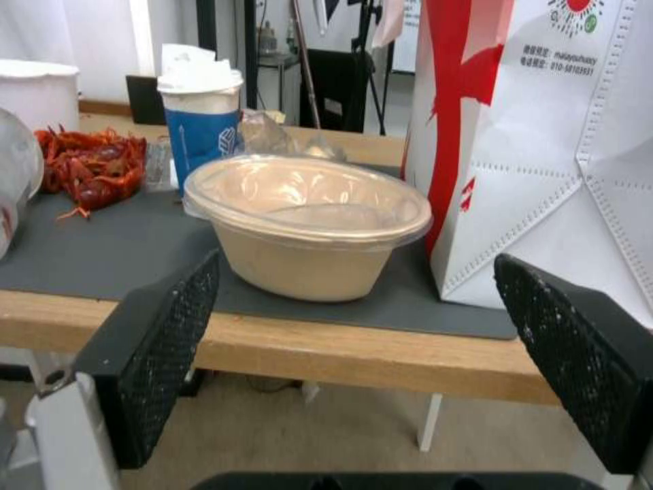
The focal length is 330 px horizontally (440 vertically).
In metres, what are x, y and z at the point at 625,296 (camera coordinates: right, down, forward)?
(0.255, 0.032, 0.280)

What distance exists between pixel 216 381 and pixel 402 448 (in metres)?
0.721

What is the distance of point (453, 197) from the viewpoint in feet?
0.934

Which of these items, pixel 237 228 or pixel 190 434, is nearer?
pixel 237 228

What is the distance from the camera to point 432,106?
341 mm

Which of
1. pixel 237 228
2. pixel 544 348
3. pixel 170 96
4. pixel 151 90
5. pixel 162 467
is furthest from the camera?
pixel 162 467

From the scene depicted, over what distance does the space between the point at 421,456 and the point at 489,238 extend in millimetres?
1035

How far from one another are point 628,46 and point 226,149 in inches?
14.55

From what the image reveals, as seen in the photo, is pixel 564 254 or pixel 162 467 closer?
pixel 564 254

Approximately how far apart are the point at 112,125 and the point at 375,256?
0.756m

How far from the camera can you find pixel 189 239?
377mm

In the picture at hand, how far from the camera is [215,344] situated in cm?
24.7

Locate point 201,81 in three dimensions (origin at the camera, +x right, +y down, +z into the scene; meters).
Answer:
(-0.135, -0.133, 0.354)

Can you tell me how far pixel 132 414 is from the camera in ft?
0.250

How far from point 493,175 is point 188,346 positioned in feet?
0.802

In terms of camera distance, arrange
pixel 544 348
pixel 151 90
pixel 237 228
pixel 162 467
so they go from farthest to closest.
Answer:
pixel 162 467
pixel 151 90
pixel 237 228
pixel 544 348

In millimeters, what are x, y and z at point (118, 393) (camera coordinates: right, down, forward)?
(-46, 24, 72)

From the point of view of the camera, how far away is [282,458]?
1.089m

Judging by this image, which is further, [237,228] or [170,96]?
[170,96]

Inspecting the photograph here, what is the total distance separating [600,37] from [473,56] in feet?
0.263

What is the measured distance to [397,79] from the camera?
8.579ft

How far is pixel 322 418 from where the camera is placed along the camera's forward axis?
121.0cm

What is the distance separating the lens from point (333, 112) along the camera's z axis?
8.975 ft
